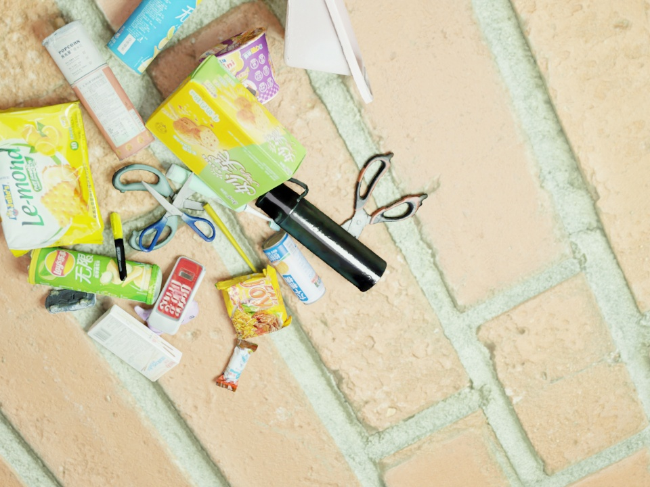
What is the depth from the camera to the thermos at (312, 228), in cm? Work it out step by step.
Edge pixels: (273, 188), (376, 283)
Real size parallel to the image plane ≈ 23.7 cm
Apparent size = √((376 − 273)² + (283 − 188)²) = 140 px
Focal length ≈ 620 px
Depth = focal length × real size ÷ apparent size = 620 × 23.7 ÷ 140 = 105.0 cm
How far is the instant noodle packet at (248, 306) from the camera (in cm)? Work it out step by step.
Edge pixels: (244, 275), (264, 334)
Real size parallel to the image plane ≈ 11.2 cm
Apparent size = √((264 − 244)² + (334 − 275)²) = 62 px
Depth = focal length × real size ÷ apparent size = 620 × 11.2 ÷ 62 = 112.0 cm
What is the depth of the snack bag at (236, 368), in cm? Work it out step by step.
Edge pixels: (247, 340), (223, 387)
Real size parallel to the image plane ≈ 9.9 cm
Apparent size = √((247 − 223)² + (387 − 340)²) = 53 px
Depth = focal length × real size ÷ apparent size = 620 × 9.9 ÷ 53 = 115.8 cm
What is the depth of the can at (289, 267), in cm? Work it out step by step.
Edge pixels: (270, 236), (316, 301)
Real size parallel to the image plane ≈ 14.0 cm
Apparent size = √((316 − 270)² + (301 − 236)²) = 80 px
Depth = focal length × real size ÷ apparent size = 620 × 14.0 ÷ 80 = 108.5 cm
